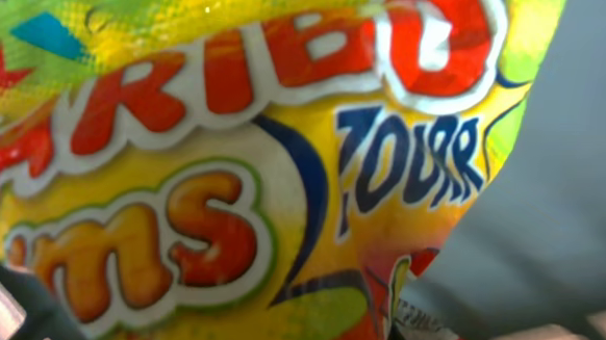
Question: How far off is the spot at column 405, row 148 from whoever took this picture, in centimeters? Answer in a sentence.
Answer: The spot at column 405, row 148 is at a depth of 7.8 cm.

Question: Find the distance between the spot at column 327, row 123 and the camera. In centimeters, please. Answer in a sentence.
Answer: From where the picture was taken, the spot at column 327, row 123 is about 6.9 cm away.

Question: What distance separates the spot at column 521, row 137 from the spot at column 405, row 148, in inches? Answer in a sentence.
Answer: A string stretched from the spot at column 521, row 137 to the spot at column 405, row 148 would measure 2.8 in.

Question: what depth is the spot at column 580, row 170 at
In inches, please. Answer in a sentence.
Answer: Seen from the camera, the spot at column 580, row 170 lies at a depth of 5.0 in.

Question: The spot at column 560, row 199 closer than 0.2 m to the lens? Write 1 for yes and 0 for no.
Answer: 1

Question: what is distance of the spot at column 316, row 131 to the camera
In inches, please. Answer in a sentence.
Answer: The spot at column 316, row 131 lies at roughly 2.7 in from the camera.

